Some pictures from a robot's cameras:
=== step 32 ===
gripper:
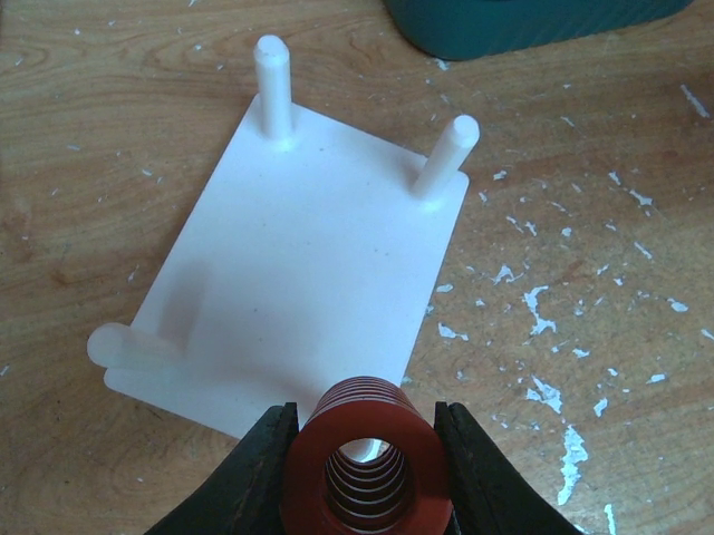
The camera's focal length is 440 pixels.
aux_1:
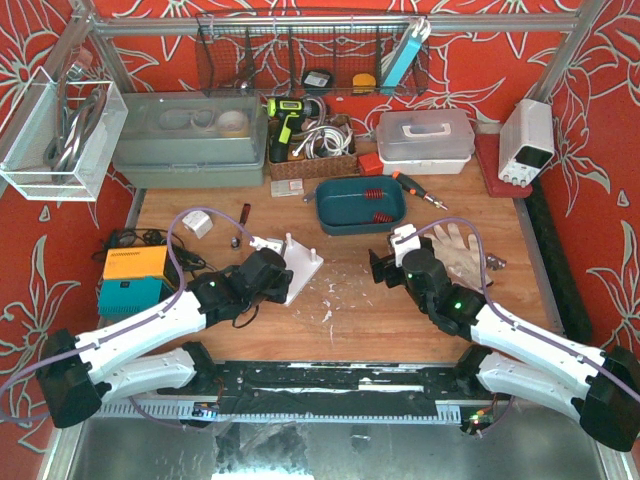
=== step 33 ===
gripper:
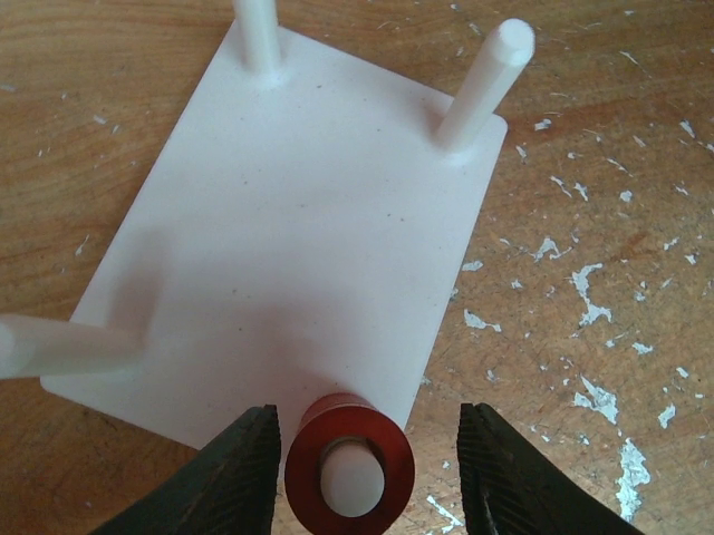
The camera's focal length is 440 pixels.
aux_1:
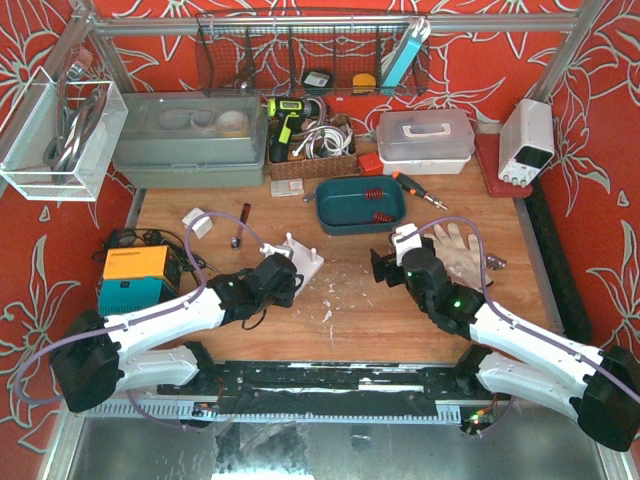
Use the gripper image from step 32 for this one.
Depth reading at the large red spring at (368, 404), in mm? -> 81mm
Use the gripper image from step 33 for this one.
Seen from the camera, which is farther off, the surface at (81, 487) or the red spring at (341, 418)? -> the surface at (81, 487)
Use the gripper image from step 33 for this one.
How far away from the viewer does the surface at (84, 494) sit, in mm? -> 149mm
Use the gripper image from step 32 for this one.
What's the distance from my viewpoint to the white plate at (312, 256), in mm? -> 206mm
